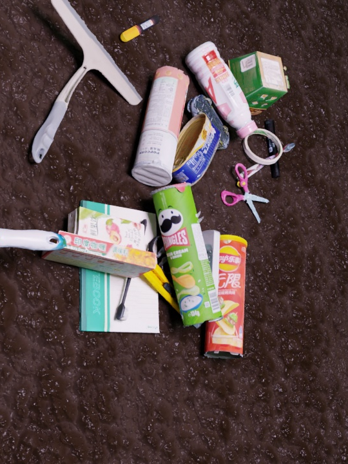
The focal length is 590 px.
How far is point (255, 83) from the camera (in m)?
1.182
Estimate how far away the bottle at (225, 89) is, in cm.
117.8
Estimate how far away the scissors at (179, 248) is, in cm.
106.2
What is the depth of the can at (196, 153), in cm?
109.6
